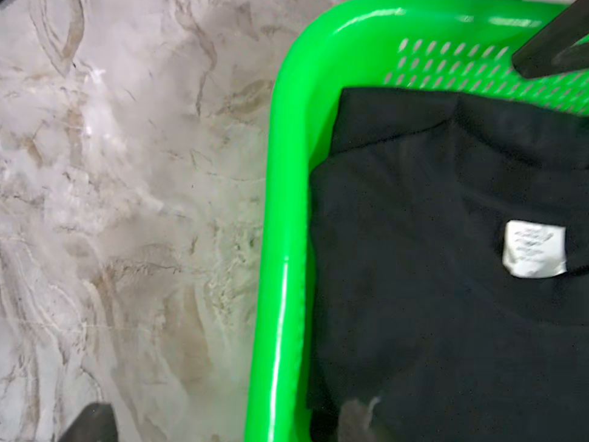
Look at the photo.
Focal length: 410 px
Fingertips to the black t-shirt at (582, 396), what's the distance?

22.6cm

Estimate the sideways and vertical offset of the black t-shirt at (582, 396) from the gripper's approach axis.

18.5cm to the right / 10.1cm down

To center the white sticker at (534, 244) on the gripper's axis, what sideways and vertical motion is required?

17.5cm to the right / 4.6cm down

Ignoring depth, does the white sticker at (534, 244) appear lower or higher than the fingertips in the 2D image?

higher

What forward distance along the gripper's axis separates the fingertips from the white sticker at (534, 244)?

13.5cm

